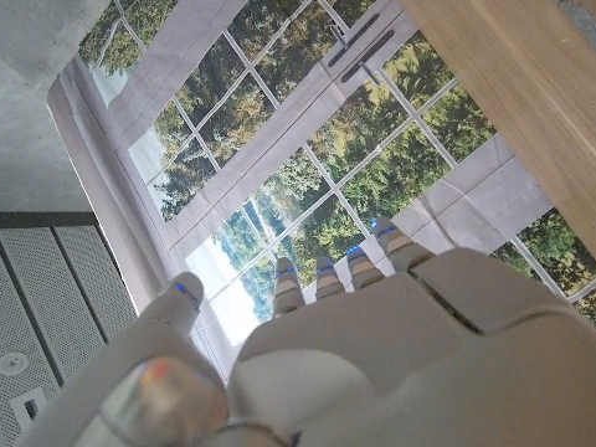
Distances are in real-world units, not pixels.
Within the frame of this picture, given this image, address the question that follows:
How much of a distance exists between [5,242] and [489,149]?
5.811ft

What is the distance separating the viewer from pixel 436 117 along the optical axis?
50.4cm

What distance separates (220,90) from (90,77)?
0.471 m

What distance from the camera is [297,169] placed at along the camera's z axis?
0.608 meters

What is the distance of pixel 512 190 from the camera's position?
457mm

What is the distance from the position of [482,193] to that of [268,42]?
21.09 inches

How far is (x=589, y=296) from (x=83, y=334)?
1.634 meters

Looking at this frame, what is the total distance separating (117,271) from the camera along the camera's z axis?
151.4 centimetres

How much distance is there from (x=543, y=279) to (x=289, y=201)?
1.589 feet

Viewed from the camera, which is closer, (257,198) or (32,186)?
(257,198)

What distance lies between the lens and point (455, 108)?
1.619ft

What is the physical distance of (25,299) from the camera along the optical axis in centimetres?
119.2

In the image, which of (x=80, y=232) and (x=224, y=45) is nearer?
(x=224, y=45)

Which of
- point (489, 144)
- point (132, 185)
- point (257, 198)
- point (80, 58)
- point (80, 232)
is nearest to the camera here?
point (489, 144)

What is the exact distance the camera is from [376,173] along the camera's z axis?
54.3cm

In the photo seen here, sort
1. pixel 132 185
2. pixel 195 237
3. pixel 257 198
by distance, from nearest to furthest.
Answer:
pixel 257 198 < pixel 195 237 < pixel 132 185

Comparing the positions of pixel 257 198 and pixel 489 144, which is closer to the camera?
pixel 489 144

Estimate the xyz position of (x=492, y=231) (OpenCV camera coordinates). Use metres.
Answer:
(0.346, 0.013, 0.466)

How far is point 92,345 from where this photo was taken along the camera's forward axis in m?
1.238

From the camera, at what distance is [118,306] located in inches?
55.33

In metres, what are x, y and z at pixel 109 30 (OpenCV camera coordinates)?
(-0.526, -0.501, 0.847)

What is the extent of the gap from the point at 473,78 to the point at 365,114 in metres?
0.191

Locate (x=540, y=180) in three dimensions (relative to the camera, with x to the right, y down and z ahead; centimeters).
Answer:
(40.0, -6.5, 42.7)
